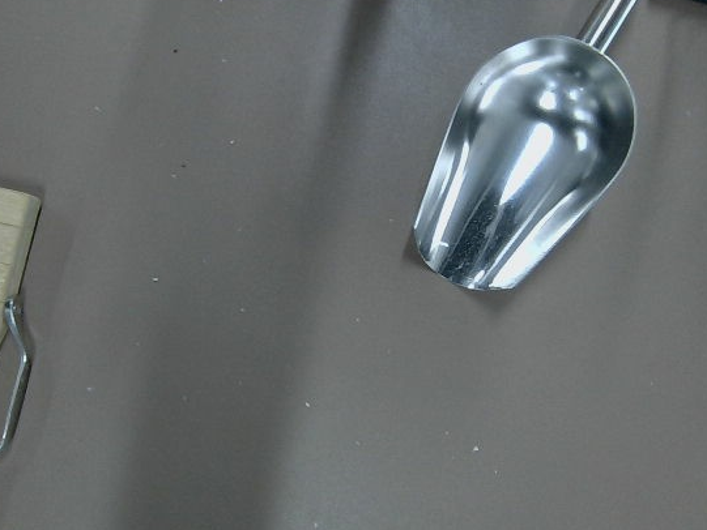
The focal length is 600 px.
- How far is pixel (524, 182) from pixel (221, 183) (cm)? Round it. Leave out the unit.
= 18
- What's the distance from my viewpoint to pixel (524, 182) (cm)? Round it. Leave out the unit.
= 35
- Is pixel (610, 405) less than 20 cm away from where the picture was taken? (Y/N)
= N
